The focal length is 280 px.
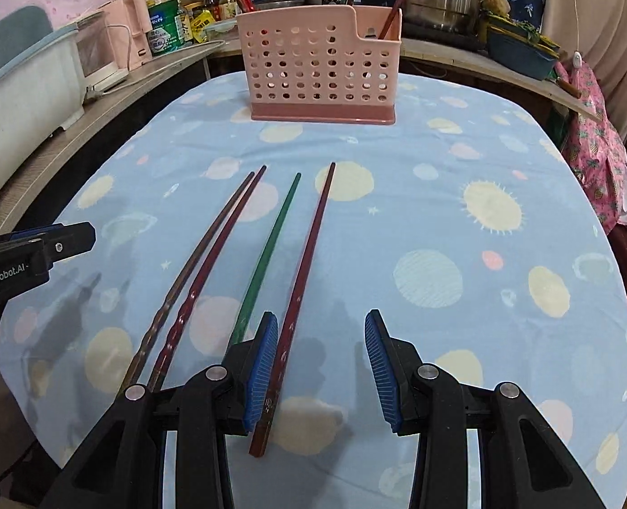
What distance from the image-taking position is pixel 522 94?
521 millimetres

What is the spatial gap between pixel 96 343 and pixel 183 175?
0.19 meters

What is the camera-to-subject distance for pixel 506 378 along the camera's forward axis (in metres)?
0.13

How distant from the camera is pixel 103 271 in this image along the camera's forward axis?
19.9 centimetres

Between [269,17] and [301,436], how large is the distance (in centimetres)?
36.3

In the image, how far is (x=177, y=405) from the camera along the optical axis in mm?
68

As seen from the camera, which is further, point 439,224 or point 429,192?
point 429,192

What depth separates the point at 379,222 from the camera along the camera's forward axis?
0.21m

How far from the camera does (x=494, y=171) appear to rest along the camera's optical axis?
0.24m

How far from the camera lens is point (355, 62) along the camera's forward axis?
249mm

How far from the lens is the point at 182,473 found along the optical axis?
0.04 meters

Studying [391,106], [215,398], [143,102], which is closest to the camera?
[215,398]

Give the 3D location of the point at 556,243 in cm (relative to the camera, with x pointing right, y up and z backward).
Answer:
(21.9, 0.9, -18.2)

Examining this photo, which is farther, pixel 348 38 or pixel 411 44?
pixel 411 44

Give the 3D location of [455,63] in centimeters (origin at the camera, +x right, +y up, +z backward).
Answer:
(32.0, 43.5, -46.4)

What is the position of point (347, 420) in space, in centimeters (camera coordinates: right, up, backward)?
(1.7, -8.8, -12.8)

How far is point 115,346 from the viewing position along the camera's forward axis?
0.16m

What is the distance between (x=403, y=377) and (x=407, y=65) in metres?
0.71

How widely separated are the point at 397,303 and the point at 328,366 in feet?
0.19

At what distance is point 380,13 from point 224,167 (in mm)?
263

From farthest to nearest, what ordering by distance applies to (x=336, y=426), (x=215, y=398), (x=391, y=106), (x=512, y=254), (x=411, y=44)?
(x=411, y=44), (x=391, y=106), (x=512, y=254), (x=336, y=426), (x=215, y=398)

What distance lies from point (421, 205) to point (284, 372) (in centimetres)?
16.4

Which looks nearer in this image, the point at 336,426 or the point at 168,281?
the point at 336,426
